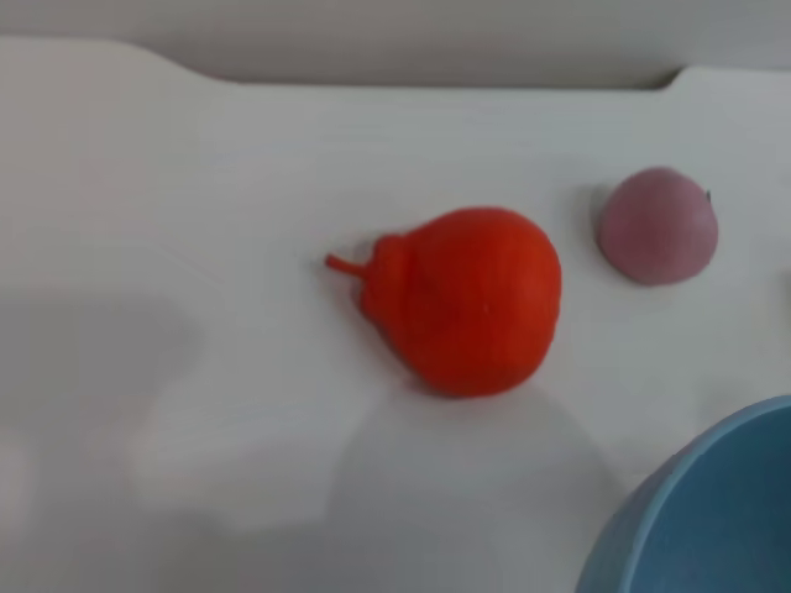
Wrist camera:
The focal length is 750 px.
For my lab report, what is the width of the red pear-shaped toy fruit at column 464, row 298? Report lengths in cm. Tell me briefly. Around 8.2 cm, I'd say.
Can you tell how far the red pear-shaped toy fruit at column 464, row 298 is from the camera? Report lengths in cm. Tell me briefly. Roughly 30.3 cm from the viewpoint.
